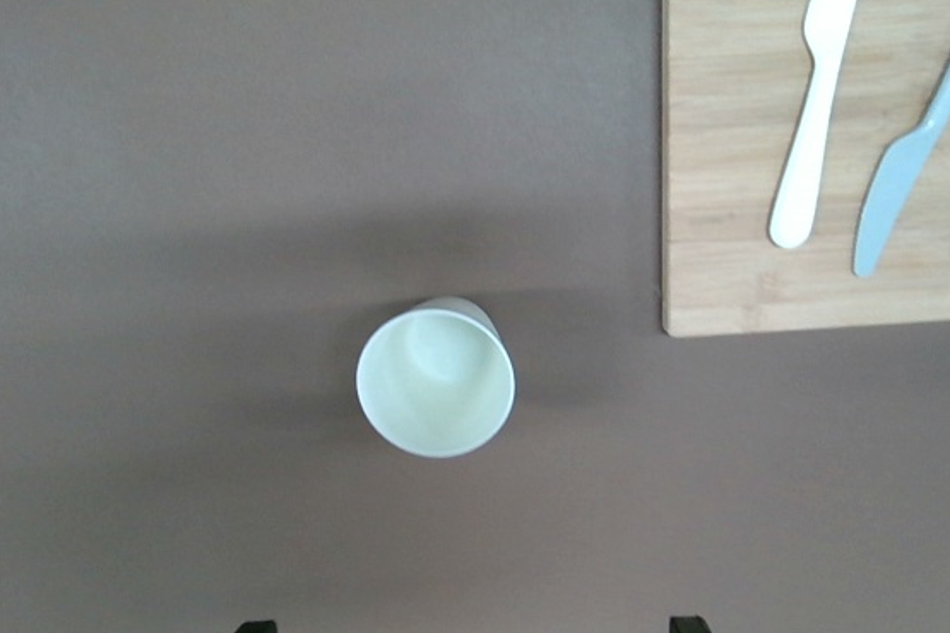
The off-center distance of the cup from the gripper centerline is four centimetres to the left.
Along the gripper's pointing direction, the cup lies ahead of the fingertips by twenty-four centimetres.
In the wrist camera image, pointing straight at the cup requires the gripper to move up.
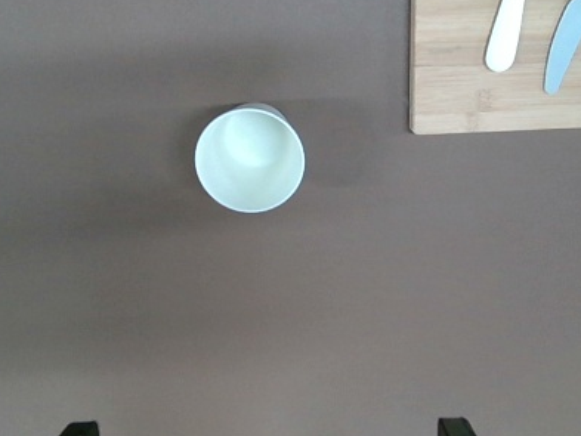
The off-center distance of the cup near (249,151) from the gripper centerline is three centimetres to the left.
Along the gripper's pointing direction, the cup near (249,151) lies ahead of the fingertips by thirty-three centimetres.
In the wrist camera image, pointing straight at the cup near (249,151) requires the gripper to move up.
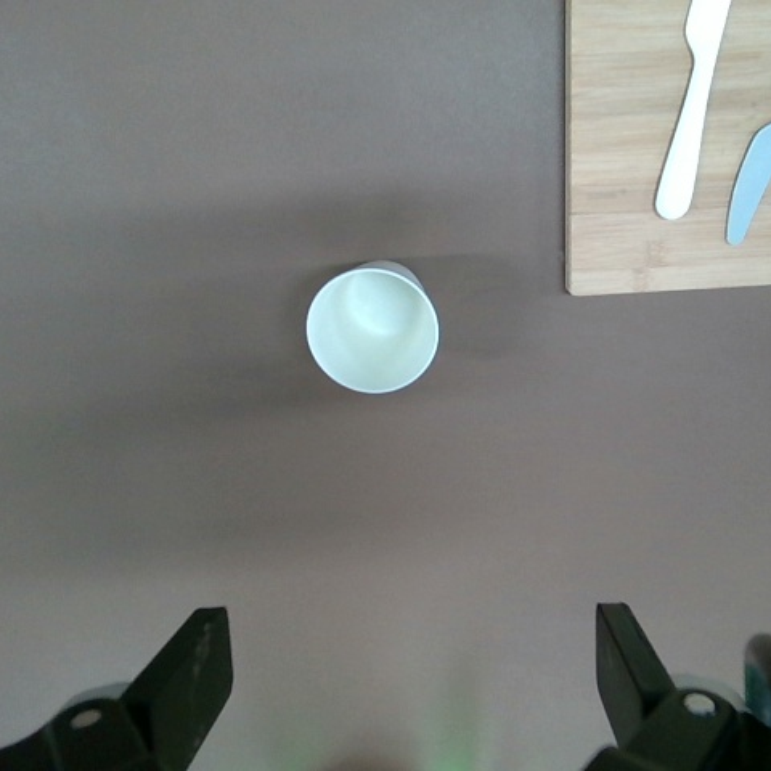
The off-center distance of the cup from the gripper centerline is four centimetres to the left.
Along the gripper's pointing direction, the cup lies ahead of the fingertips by twenty-eight centimetres.
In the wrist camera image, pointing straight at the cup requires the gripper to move up.
